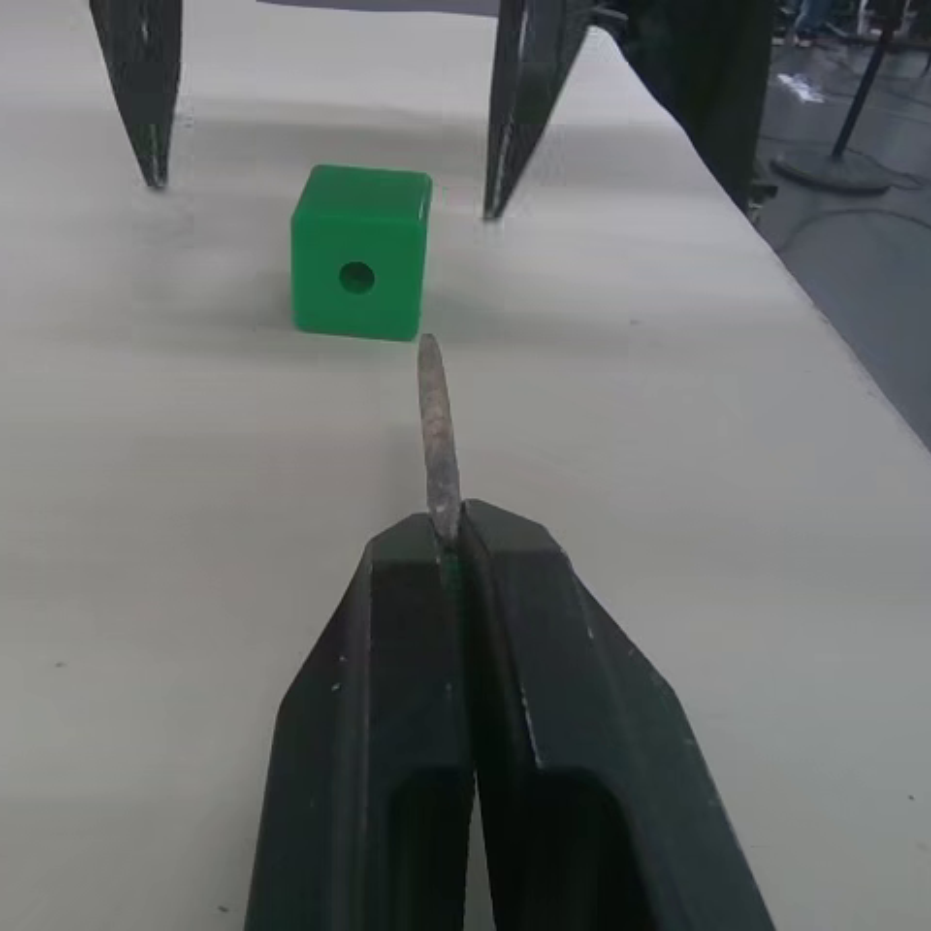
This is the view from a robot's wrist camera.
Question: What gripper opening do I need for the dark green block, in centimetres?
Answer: Approximately 2.8 cm

